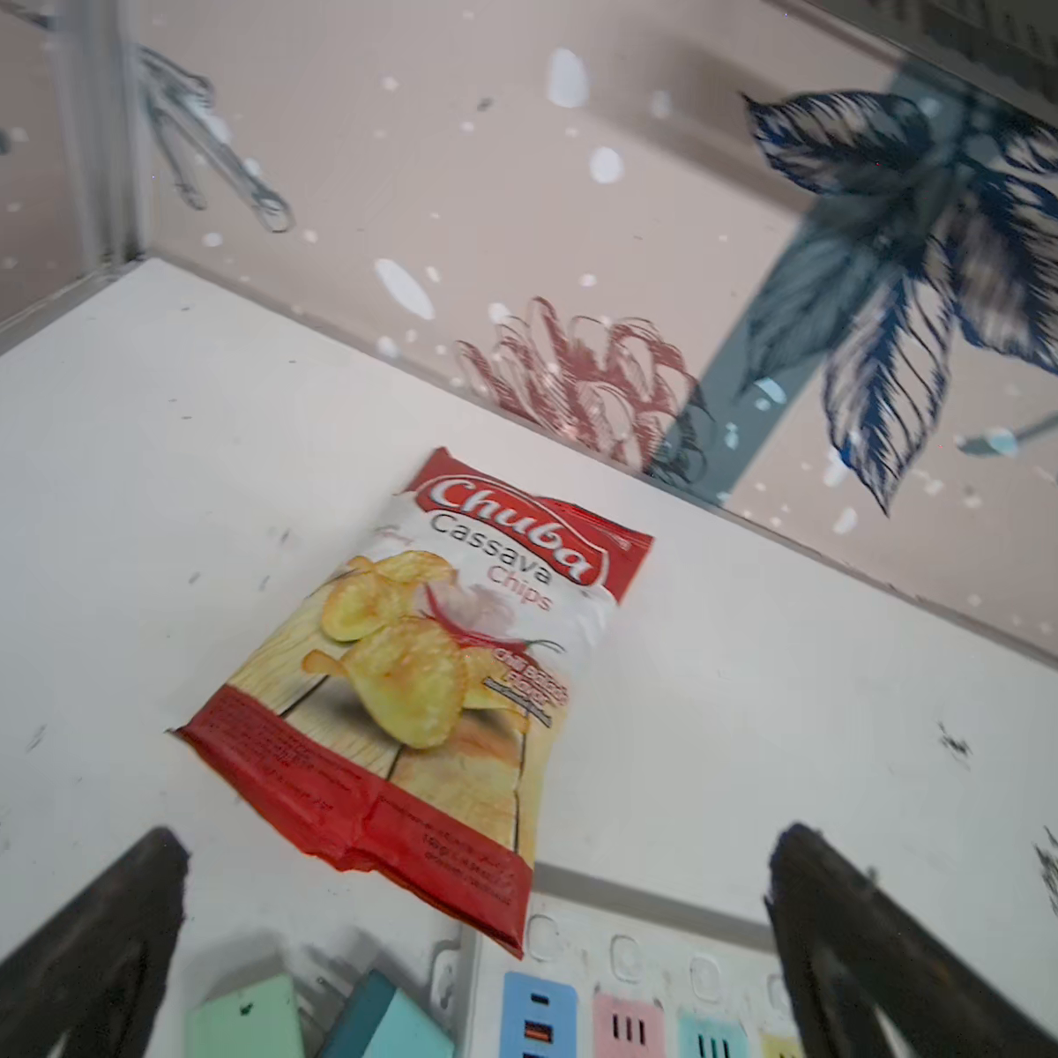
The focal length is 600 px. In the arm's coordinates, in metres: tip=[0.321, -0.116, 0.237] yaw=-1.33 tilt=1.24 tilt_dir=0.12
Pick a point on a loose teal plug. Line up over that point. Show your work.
Loose teal plug: pixel (391, 1016)
Spot straight below the gripper: (297, 1015)
Error right in the picture ≈ 0.036 m
Error up in the picture ≈ 0.000 m
Picture right, in the arm's axes = (cos(yaw), sin(yaw)) = (cos(-1.33), sin(-1.33)) = (0.238, -0.971)
Picture up, in the arm's axes = (-sin(yaw), cos(yaw)) = (0.971, 0.238)
Move = error right * picture right + error up * picture up = 0.036 * (0.238, -0.971) + 0.000 * (0.971, 0.238) = (0.009, -0.035) m
New position = tip + move = (0.321, -0.116) + (0.009, -0.035) = (0.330, -0.151) m
Distance to move = sqrt(0.009^2 + (-0.035)^2) = 0.036 m
Lined up to begin with (within 0.02 m)? 0.036 >= 0.02, so no
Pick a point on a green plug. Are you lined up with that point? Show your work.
Green plug: pixel (245, 1020)
Spot straight below the gripper: (297, 1015)
Error right in the picture ≈ -0.020 m
Error up in the picture ≈ -0.001 m
Picture right, in the arm's axes = (cos(yaw), sin(yaw)) = (cos(-1.33), sin(-1.33)) = (0.238, -0.971)
Picture up, in the arm's axes = (-sin(yaw), cos(yaw)) = (0.971, 0.238)
Move = error right * picture right + error up * picture up = -0.020 * (0.238, -0.971) + (-0.001) * (0.971, 0.238) = (-0.006, 0.019) m
New position = tip + move = (0.321, -0.116) + (-0.006, 0.019) = (0.315, -0.097) m
Distance to move = sqrt((-0.006)^2 + 0.019^2) = 0.01992 m
Lined up (within 0.02 m)? 0.01992 < 0.02, so yes
